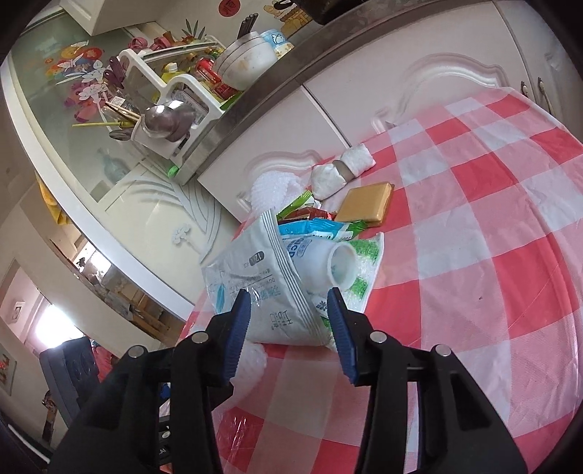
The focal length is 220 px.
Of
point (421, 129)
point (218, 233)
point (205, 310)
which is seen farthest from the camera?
point (218, 233)

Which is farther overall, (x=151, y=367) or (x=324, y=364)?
(x=324, y=364)

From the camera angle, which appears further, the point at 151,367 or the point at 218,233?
the point at 218,233

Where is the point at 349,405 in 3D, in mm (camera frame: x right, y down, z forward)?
(39, 105, 107)

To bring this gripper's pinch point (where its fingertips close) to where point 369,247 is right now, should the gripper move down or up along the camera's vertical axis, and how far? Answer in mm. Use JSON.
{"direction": "up", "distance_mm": 29}

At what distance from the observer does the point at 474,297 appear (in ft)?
0.32

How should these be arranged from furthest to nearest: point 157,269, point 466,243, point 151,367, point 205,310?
1. point 157,269
2. point 205,310
3. point 466,243
4. point 151,367

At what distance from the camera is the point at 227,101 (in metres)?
0.38

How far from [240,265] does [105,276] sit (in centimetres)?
236.3

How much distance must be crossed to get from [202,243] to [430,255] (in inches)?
25.21

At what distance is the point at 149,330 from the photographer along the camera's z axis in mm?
2037

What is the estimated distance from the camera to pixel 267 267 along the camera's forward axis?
0.15 meters

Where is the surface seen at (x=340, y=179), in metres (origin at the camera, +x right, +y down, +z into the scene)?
(0.068, -0.076, 0.280)

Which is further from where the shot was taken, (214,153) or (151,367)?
(214,153)

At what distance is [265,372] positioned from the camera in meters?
0.17

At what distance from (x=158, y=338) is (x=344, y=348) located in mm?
2738

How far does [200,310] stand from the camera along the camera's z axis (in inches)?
13.80

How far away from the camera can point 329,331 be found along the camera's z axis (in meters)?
0.14

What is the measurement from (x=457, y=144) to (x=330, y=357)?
0.25 metres

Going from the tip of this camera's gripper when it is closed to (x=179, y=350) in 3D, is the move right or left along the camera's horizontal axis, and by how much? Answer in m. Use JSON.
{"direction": "left", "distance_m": 0.040}

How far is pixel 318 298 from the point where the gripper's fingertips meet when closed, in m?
0.02

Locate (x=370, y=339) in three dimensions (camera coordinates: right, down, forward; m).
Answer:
(0.031, 0.038, 0.073)

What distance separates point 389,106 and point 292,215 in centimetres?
26.6

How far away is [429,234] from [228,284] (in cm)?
17.7

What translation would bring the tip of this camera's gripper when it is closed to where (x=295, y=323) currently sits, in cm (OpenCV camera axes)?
(0.4, 2.2, 1.5)

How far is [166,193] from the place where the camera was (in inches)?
23.45

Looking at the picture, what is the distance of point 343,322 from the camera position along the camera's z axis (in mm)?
88
